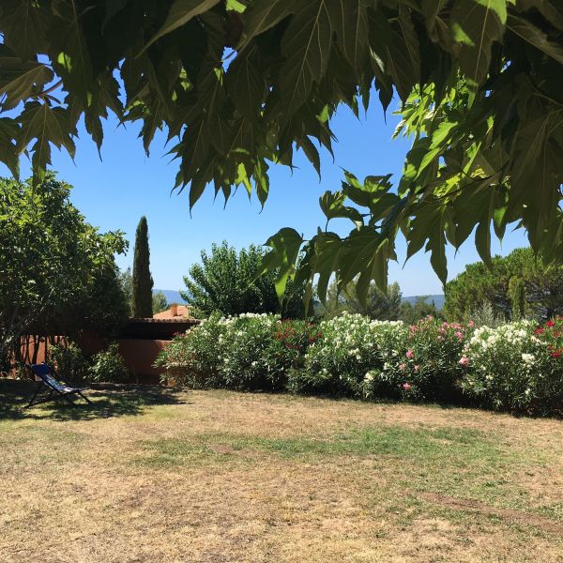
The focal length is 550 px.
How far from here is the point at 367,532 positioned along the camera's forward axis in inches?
156

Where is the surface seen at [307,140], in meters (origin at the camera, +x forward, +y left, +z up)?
(1.35, -0.06, 0.35)

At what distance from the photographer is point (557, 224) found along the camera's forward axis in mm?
1730

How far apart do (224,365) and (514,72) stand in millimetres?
11044

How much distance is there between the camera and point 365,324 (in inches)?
453

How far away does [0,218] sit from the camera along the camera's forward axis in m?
10.0

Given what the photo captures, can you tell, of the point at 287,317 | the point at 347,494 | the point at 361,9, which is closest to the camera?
the point at 361,9

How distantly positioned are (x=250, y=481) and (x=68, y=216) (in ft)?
25.0

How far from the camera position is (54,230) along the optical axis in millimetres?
10711

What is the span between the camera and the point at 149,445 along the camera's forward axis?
6.76 meters

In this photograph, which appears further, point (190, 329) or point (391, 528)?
point (190, 329)

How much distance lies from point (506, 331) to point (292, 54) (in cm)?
977

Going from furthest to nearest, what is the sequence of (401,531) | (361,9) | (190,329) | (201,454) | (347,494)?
1. (190,329)
2. (201,454)
3. (347,494)
4. (401,531)
5. (361,9)

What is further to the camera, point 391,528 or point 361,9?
point 391,528

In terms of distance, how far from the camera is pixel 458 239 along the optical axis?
1.44 meters

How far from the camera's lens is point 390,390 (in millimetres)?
10461

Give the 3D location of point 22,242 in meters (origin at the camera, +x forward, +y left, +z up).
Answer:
(10.32, 4.89, 0.73)

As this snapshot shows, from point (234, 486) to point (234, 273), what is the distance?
1113cm

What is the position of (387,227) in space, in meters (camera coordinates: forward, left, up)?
(1.24, -0.24, 0.12)

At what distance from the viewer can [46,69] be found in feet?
4.01

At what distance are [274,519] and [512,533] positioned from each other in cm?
176

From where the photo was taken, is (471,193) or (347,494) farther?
(347,494)

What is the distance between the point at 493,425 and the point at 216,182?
781 centimetres
